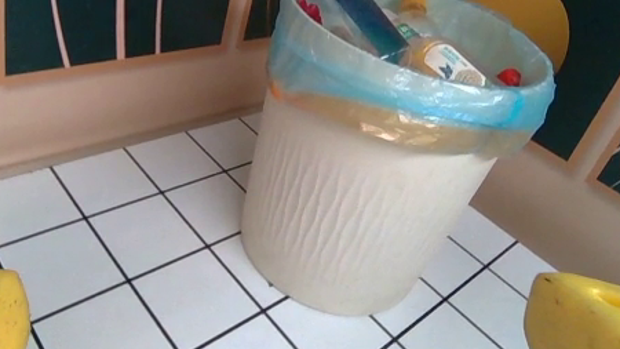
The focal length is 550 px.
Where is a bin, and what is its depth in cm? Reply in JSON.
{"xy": [376, 152], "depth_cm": 44.2}
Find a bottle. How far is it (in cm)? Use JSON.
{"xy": [431, 55], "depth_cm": 48.9}
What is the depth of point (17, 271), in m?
0.532
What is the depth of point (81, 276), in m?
0.545
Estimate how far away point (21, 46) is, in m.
0.607
